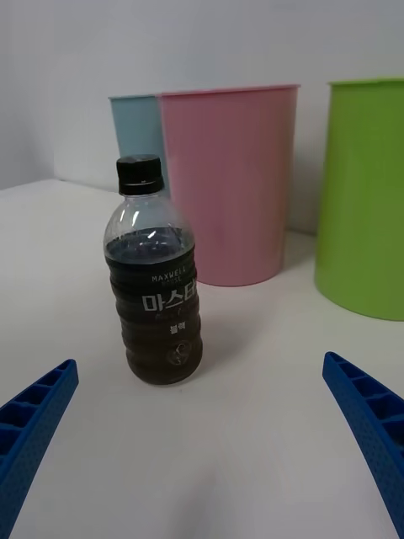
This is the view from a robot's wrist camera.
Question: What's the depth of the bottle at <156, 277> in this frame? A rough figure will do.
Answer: 23 cm

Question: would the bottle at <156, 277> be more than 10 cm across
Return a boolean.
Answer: false

